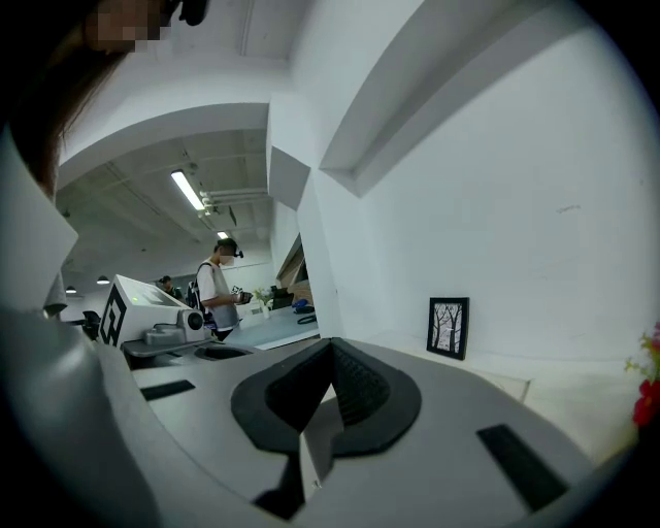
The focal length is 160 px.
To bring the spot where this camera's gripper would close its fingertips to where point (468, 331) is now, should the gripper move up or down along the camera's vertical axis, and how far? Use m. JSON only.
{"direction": "down", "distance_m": 0.116}

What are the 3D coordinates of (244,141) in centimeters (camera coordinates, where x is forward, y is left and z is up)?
(172.4, 125.0, 173.5)

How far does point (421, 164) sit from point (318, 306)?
759 millimetres

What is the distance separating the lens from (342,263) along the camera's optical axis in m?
0.565

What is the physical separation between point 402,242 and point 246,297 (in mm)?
1247

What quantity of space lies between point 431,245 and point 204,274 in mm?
1487

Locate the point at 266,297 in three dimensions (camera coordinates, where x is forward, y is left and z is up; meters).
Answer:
(1.450, 0.648, -0.343)

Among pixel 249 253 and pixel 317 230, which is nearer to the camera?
pixel 317 230

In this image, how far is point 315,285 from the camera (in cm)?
80.9

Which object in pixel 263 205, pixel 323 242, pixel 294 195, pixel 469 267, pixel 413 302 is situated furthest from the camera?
pixel 263 205

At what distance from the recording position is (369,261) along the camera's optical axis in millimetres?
606

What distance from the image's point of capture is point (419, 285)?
1.453ft

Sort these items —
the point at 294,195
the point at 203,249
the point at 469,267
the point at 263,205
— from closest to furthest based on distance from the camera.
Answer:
1. the point at 469,267
2. the point at 294,195
3. the point at 263,205
4. the point at 203,249

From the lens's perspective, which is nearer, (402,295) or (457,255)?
(457,255)

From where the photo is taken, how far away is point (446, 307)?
13.83 inches

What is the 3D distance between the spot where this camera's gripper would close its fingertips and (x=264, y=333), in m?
1.034

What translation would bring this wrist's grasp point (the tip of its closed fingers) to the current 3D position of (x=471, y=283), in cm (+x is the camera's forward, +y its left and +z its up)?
(18.8, -33.7, 0.5)

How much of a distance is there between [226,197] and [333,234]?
2.822 m

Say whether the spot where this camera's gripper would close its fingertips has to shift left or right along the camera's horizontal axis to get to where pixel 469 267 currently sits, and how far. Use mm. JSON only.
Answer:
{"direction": "right", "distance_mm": 331}

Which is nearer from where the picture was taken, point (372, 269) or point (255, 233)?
point (372, 269)

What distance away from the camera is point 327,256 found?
0.574 metres

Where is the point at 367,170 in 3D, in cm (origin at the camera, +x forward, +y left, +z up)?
(56.4, -14.2, 37.0)

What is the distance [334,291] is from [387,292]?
0.679 feet

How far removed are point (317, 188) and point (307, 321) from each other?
859mm

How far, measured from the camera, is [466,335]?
0.928 ft

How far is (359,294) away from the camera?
56.8 cm

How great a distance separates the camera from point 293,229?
4.612 feet
